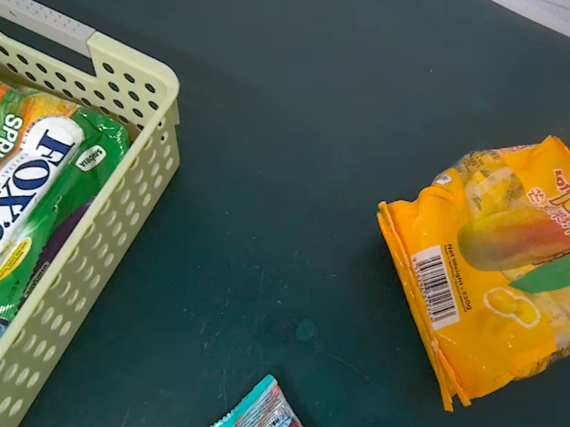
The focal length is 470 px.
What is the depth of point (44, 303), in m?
0.241
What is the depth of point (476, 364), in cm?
28.9
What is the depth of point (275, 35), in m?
0.439
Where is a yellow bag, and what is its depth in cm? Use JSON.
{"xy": [522, 279], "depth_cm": 31.8}
